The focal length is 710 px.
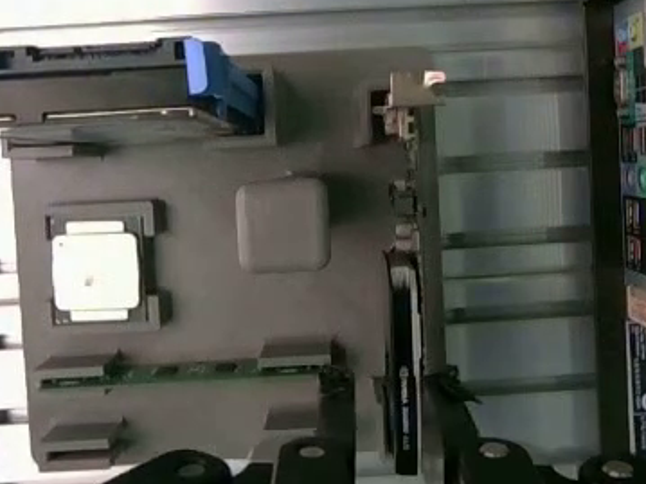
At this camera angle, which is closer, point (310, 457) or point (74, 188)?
point (310, 457)

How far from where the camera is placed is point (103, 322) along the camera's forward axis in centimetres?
36.3

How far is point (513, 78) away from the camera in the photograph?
0.36 meters

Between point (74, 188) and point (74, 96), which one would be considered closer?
point (74, 96)

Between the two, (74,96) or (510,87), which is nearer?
(74,96)

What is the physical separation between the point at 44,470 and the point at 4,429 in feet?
0.15

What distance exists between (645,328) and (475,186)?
0.11m

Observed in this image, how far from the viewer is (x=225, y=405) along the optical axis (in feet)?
1.23

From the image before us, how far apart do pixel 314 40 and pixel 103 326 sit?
0.589 feet

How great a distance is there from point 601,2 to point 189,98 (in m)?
0.23

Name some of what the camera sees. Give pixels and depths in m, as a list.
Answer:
- gpu [405, 342]: 0.298 m

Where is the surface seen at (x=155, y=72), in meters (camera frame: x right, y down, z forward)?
(-0.050, -0.051, 0.212)

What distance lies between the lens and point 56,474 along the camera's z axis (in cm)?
39.5

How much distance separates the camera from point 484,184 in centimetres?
36.7

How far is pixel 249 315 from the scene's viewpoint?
1.221 ft

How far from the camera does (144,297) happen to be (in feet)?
1.18

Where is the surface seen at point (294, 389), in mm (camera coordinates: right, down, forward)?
(-14, 74, 371)

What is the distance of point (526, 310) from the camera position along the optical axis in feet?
1.23
